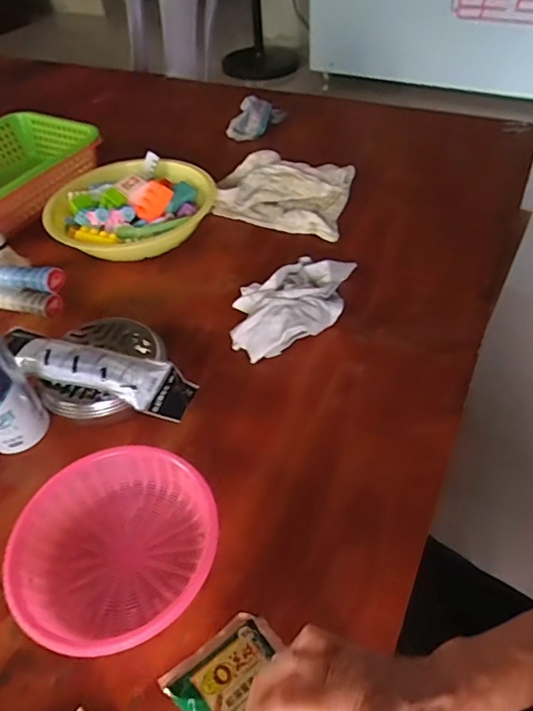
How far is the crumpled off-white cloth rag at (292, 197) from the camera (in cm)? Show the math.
Edges: (219, 181), (345, 208)
Real span ≈ 21.1 cm
Span in the image = √((345 - 219)² + (208 - 181)²) = 129 px
Focal length ≈ 510 px
Distance = focal length × real span / span in the image = 510 × 21.1 / 129 = 83.4 cm
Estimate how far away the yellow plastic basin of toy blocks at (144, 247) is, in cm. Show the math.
Edges: (43, 210), (211, 210)
Real span ≈ 26.1 cm
Span in the image = 211 - 43 = 168 px
Distance = focal length × real span / span in the image = 510 × 26.1 / 168 = 79.2 cm
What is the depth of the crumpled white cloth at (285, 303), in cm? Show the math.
Edges: (230, 333), (356, 267)
Real span ≈ 18.0 cm
Span in the image = √((356 - 230)² + (333 - 267)²) = 142 px
Distance = focal length × real span / span in the image = 510 × 18.0 / 142 = 64.6 cm
